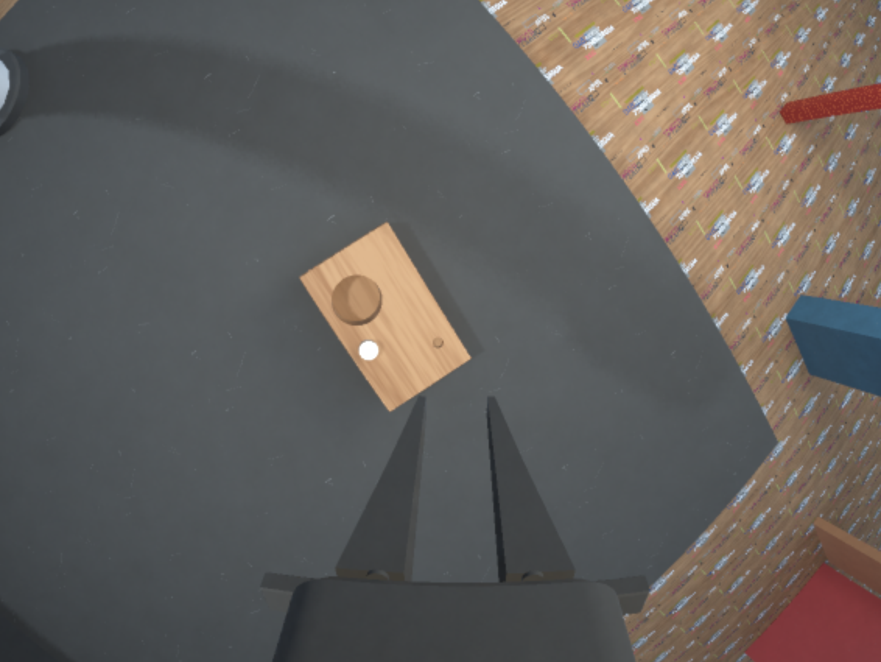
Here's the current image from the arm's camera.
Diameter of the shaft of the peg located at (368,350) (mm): 15 mm
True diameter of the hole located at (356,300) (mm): 41 mm
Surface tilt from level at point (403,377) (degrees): 0 deg
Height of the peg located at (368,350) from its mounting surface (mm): 9 mm
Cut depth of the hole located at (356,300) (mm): 23 mm
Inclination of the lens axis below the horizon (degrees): 74 deg
